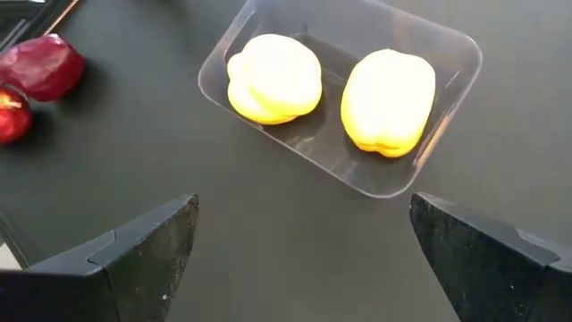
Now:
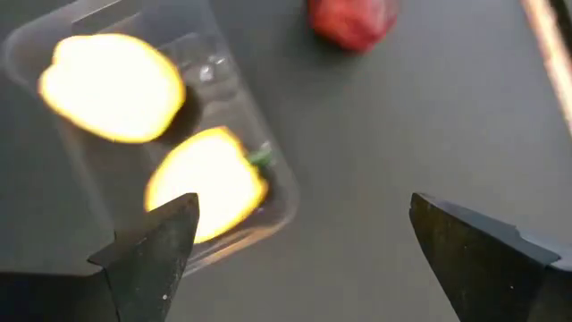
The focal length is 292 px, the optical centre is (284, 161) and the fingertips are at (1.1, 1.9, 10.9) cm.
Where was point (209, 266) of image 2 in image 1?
[424, 166]
